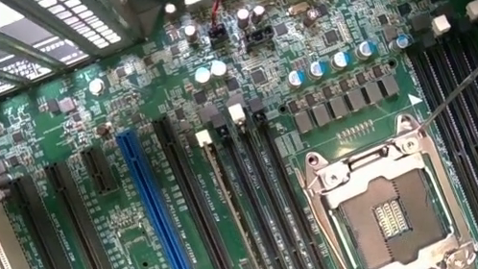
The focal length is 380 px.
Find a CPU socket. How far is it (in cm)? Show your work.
Pixel: (391, 216)
Opposite edges: (327, 243), (453, 192)
Size in pixels = sqrt((453 - 327)**2 + (243 - 192)**2) = 136 px
Actual size ~ 7.7 cm
Distance from the camera = focal length * actual size / size in pixels = 380 * 7.7 / 136 = 21.5 cm
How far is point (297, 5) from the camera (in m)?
0.206
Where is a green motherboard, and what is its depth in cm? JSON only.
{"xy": [42, 127], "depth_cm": 20.4}
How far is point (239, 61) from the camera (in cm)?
20.8
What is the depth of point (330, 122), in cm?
21.0
